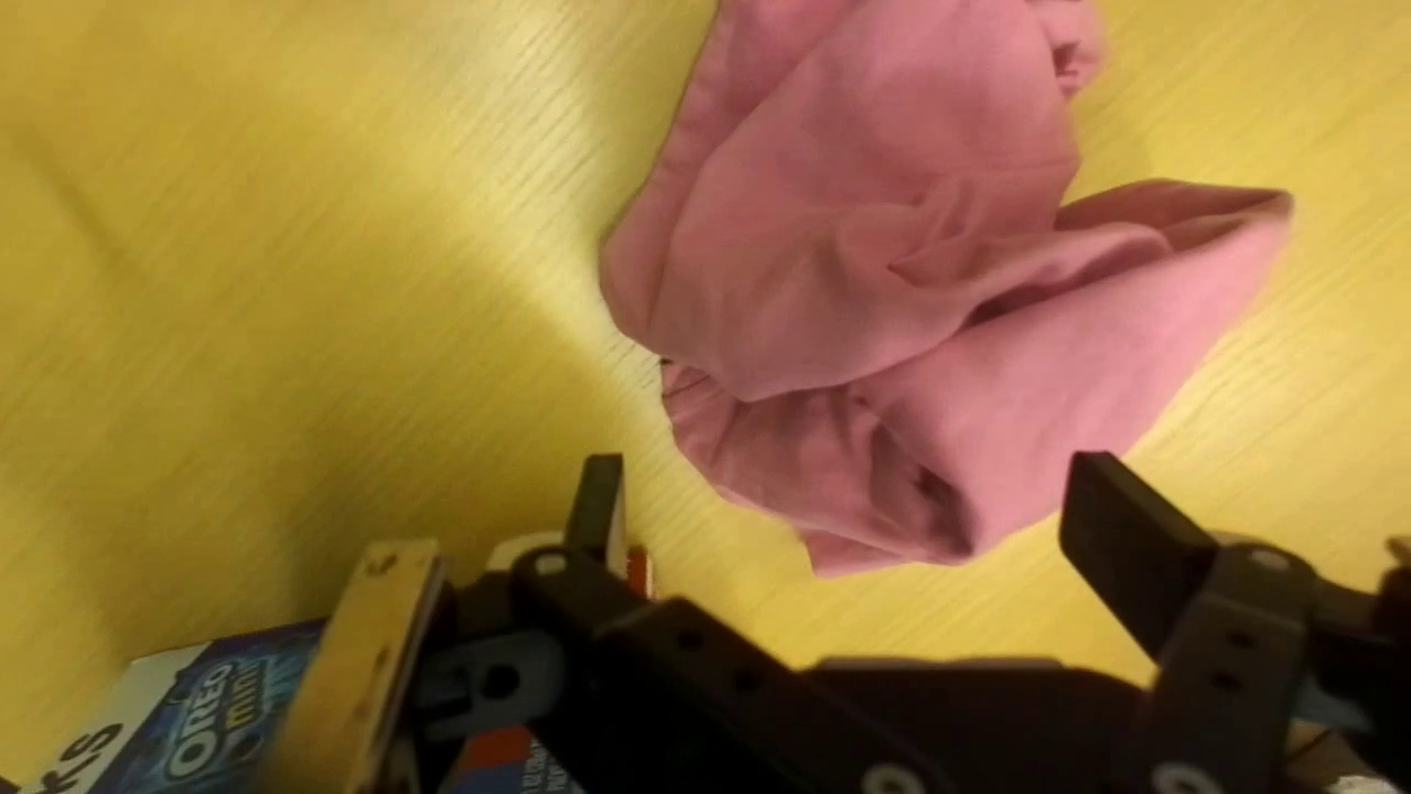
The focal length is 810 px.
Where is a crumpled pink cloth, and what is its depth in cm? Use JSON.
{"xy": [881, 253], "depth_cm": 21.7}
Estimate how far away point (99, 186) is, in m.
0.29
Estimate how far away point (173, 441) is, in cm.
32.5
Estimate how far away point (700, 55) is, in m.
0.28
